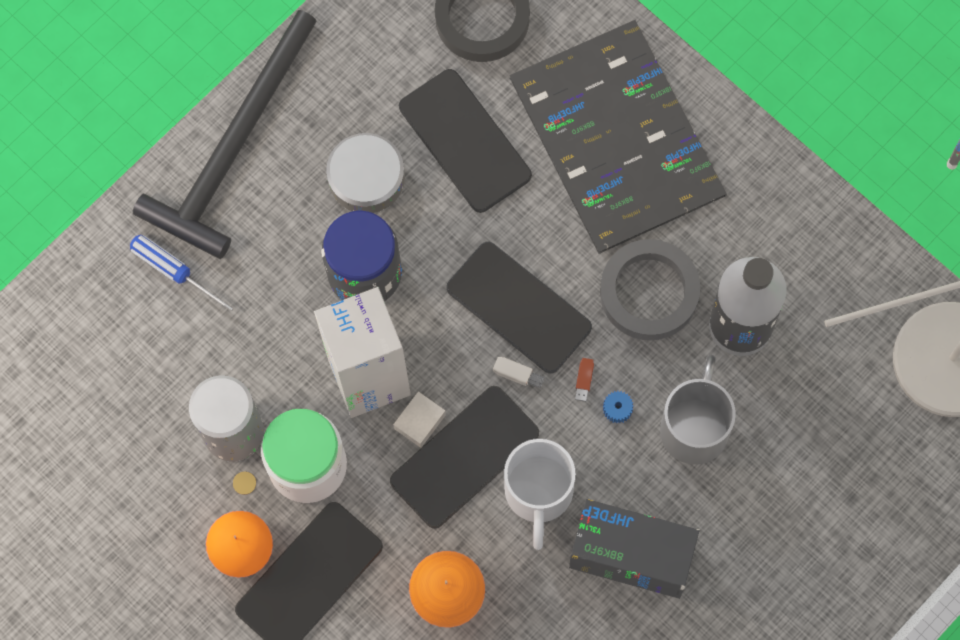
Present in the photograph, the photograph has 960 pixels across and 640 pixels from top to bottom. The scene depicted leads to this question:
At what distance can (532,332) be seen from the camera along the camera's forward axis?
2594 millimetres

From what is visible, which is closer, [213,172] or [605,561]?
[605,561]

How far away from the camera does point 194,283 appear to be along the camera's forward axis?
261.0cm

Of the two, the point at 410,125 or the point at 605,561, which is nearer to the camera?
the point at 605,561

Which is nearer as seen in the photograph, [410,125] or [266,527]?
[266,527]

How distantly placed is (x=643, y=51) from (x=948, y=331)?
1.510 ft

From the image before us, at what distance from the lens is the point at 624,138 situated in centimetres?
265.2

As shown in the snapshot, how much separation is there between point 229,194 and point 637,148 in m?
0.455

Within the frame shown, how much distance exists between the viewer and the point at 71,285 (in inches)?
103.33

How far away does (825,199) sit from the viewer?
2639mm

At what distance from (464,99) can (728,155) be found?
0.985ft

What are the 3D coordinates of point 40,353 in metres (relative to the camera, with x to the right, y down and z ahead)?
(-0.478, 0.036, 2.604)

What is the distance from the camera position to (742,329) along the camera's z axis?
2.493 metres

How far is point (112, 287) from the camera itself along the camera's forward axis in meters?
2.623

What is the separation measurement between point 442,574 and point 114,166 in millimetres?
1261

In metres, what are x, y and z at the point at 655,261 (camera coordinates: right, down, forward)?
(0.192, -0.064, 2.623)

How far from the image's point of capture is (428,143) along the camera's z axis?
2.655 m
